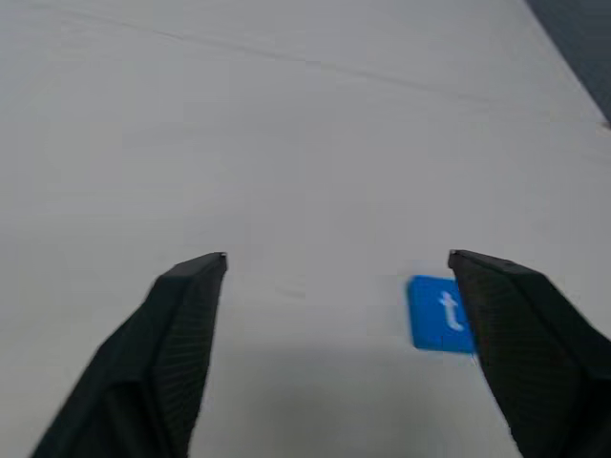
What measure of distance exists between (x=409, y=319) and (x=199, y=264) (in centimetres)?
10.7

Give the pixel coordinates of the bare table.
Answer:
[285,143]

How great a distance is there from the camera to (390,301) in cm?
16.6

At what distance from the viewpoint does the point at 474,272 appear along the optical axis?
0.09 metres

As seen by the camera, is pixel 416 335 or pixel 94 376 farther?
pixel 416 335

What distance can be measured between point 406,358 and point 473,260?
0.219 ft

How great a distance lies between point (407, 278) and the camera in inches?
6.93

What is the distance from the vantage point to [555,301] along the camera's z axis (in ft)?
0.22

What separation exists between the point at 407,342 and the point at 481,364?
66 millimetres

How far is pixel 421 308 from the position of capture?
0.16 metres

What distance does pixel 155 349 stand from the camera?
6.0 cm

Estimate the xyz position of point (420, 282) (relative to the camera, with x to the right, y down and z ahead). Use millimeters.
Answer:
(54, 25, 171)

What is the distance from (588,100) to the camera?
0.35 metres

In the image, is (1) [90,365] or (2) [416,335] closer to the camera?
(1) [90,365]

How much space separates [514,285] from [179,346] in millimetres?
64

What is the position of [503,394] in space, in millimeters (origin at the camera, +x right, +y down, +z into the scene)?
(42, 34, 77)

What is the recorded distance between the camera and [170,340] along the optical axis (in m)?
0.06
